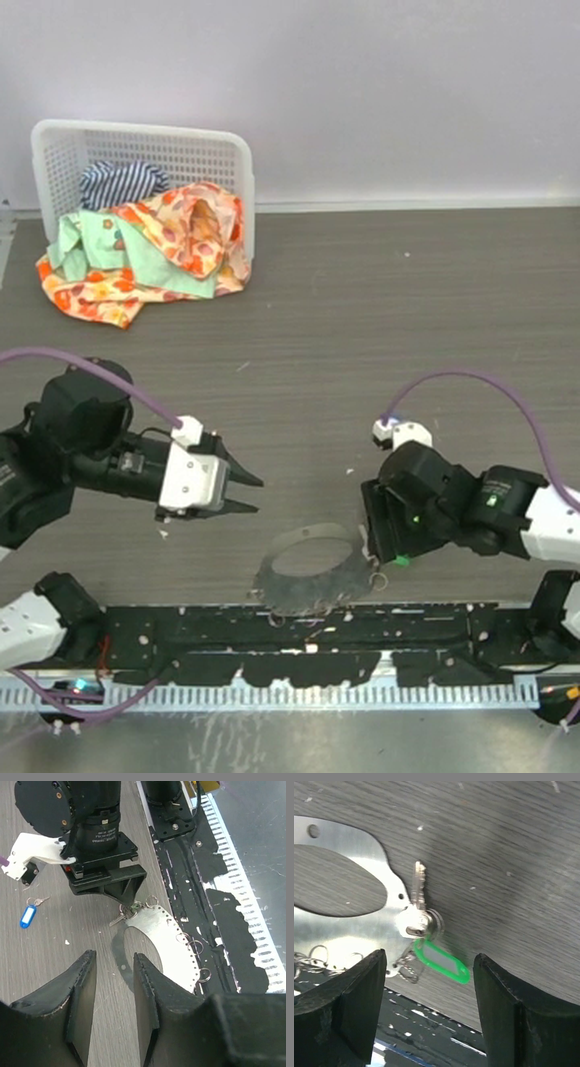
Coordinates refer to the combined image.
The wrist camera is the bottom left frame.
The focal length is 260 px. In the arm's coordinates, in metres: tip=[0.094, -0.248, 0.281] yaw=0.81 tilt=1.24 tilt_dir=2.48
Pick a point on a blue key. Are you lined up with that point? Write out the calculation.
Blue key: pixel (27, 916)
Going straight down, the gripper lands at: (164, 995)
Gap right in the image ≈ -0.252 m
Gap up in the image ≈ 0.153 m
Image right, in the arm's axes = (cos(yaw), sin(yaw)) = (cos(0.81), sin(0.81)) = (0.689, 0.724)
Image up, in the arm's axes = (-sin(yaw), cos(yaw)) = (-0.724, 0.689)
Move = gap right · image right + gap up · image up = -0.252 · (0.689, 0.724) + 0.153 · (-0.724, 0.689) = (-0.284, -0.077) m
Target = tip + move = (0.094, -0.248) + (-0.284, -0.077) = (-0.190, -0.325) m
Length of the move = √((-0.284)² + (-0.077)²) = 0.294 m
Lined up (within 0.02 m)? 0.294 ≥ 0.02, so no
